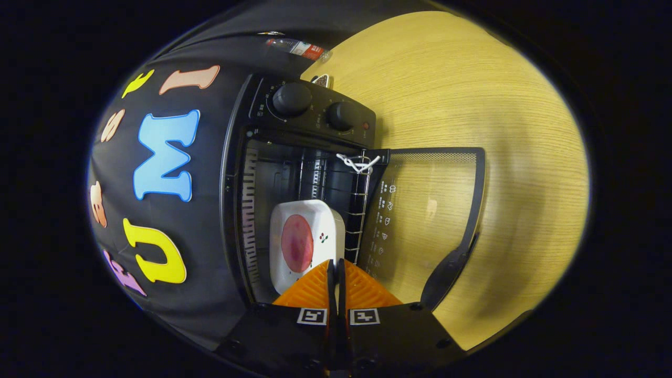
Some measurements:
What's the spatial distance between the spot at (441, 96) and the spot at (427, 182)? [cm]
12.8 cm.

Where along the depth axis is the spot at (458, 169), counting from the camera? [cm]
14.7 cm.

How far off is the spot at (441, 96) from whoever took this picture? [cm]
14.8 cm.

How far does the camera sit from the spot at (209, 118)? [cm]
41.8 cm.

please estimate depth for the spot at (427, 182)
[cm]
17.5 cm.

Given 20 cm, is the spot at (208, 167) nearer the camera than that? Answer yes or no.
No.

